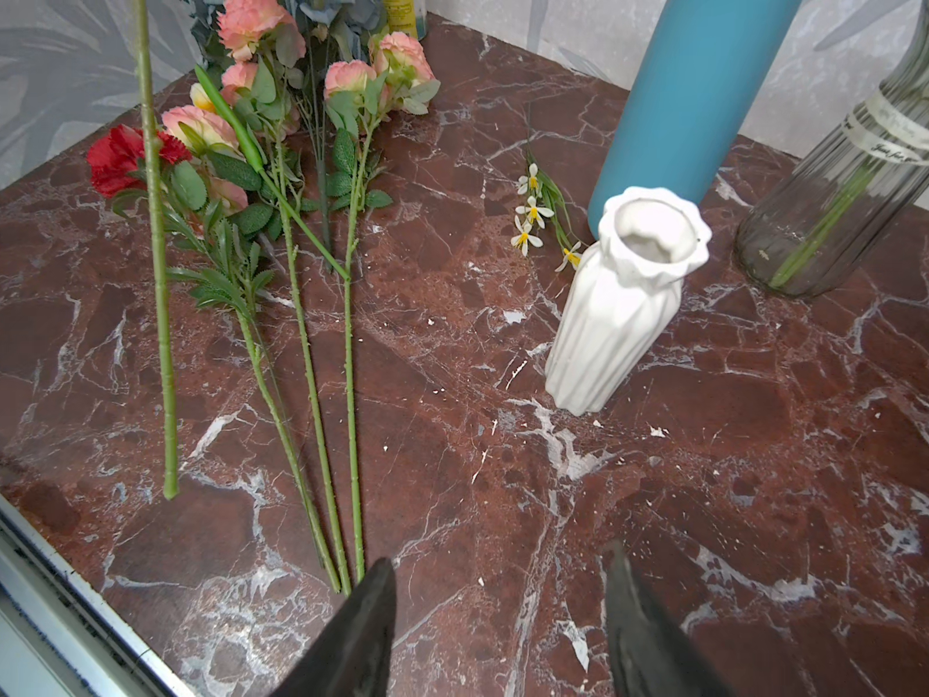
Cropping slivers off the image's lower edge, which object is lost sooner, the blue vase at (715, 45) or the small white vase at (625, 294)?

the small white vase

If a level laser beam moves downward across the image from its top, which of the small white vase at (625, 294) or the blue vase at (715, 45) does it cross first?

the blue vase

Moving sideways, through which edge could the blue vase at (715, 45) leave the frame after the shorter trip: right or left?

right

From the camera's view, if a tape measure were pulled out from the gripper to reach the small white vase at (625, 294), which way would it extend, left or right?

right

